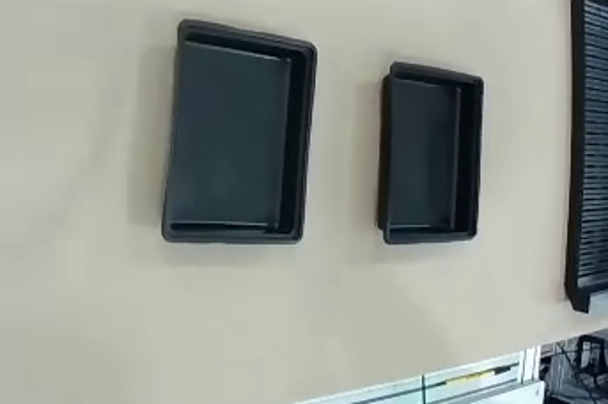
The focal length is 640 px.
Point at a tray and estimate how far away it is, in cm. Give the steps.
Position in the image: (245, 82)
Opposite edges: (230, 241), (248, 33)
Apparent size = √((248 - 230)² + (241 - 33)²) = 209 px
Physical size ≈ 18.9 cm
Distance from the camera = focal length · physical size / apparent size = 640 · 18.9 / 209 = 57.9 cm
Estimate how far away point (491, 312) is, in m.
0.802
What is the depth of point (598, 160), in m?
0.857
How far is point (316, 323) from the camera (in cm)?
66.0
